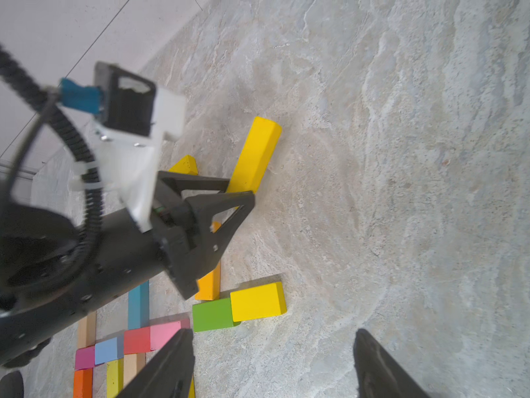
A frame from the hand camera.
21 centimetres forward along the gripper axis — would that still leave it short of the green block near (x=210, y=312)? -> no
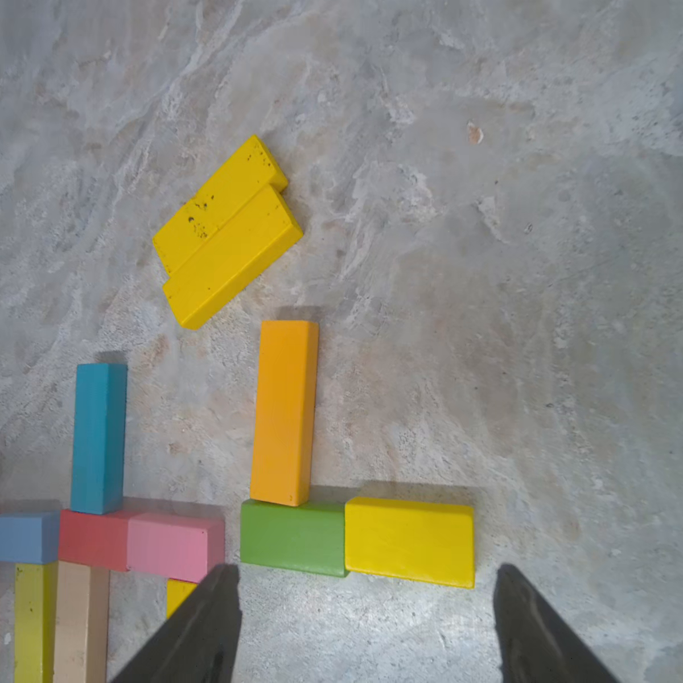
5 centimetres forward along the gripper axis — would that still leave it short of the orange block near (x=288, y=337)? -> yes
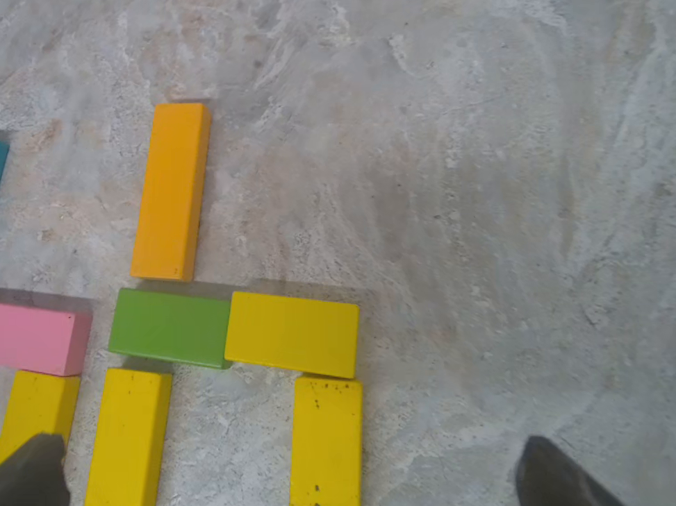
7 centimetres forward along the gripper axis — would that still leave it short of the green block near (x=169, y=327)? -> yes
